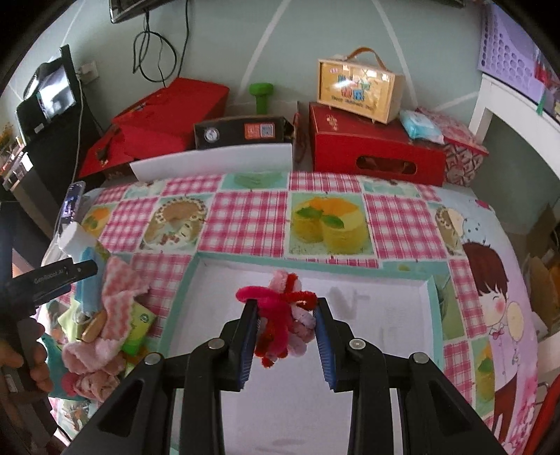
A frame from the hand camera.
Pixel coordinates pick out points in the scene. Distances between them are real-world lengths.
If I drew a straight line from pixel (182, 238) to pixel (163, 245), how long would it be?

About 3.3 cm.

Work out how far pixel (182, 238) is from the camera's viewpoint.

I'd say 29.8 cm.

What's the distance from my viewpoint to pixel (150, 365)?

I'd estimate 5.8 cm.

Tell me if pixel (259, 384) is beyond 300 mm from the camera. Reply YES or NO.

NO.

